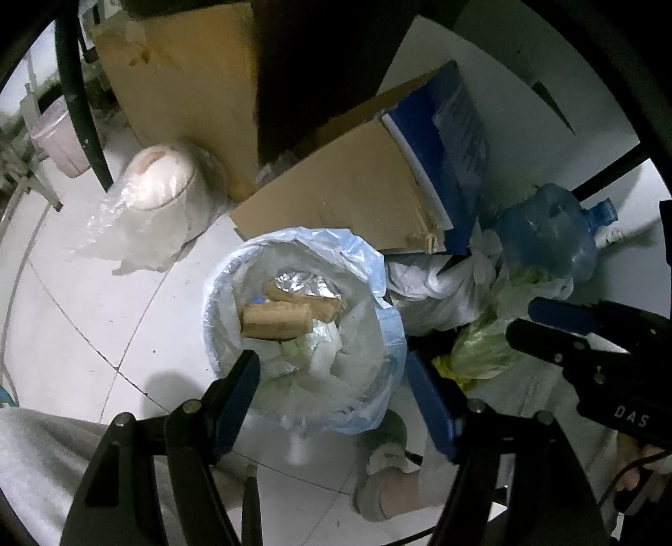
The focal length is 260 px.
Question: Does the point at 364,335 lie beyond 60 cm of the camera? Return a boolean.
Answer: false

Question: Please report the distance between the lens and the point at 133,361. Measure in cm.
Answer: Roughly 43.8 cm from the viewpoint.

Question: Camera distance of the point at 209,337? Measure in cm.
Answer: It's roughly 25.4 cm from the lens.

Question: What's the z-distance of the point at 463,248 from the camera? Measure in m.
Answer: Around 0.266 m.

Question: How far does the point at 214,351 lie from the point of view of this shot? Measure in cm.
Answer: It's roughly 25.3 cm from the lens.

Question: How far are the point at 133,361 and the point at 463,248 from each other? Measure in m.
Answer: roughly 0.660 m

